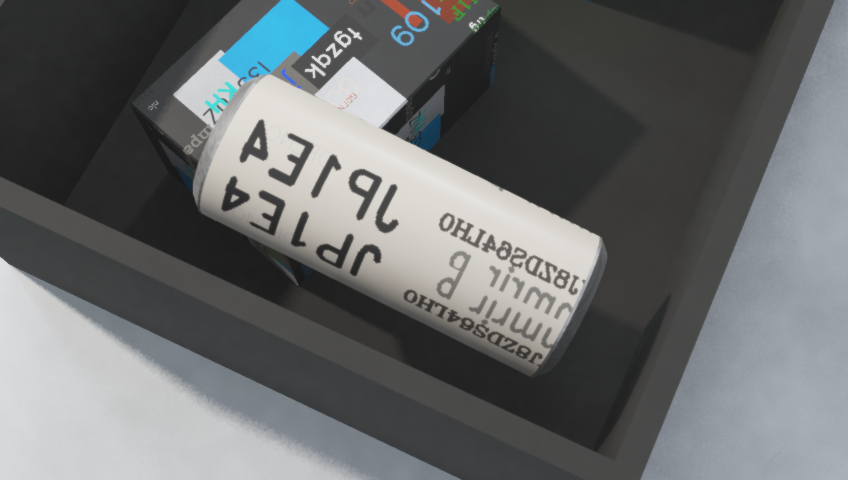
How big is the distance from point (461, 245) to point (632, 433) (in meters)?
0.08

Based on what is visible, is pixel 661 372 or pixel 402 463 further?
pixel 402 463

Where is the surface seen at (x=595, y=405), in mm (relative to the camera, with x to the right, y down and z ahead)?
(68, 66, 451)

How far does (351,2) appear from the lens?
1.433 ft

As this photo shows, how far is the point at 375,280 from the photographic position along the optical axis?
1.212 feet

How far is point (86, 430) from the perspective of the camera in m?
0.45

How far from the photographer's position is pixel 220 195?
14.50 inches

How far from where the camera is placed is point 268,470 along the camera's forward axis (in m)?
0.45

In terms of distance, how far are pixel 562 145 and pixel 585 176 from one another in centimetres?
1.7

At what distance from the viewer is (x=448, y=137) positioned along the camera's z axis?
19.29 inches

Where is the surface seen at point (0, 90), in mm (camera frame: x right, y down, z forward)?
(-150, -53, 400)

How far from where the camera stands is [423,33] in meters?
0.43

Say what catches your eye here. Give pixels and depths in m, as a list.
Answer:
- can (399, 224): 0.360 m

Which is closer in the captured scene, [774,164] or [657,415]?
[657,415]

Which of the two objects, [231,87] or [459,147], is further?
[459,147]

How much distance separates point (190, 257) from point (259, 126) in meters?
0.13

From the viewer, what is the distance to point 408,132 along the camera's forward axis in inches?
17.67

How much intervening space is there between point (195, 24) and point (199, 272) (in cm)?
19.7
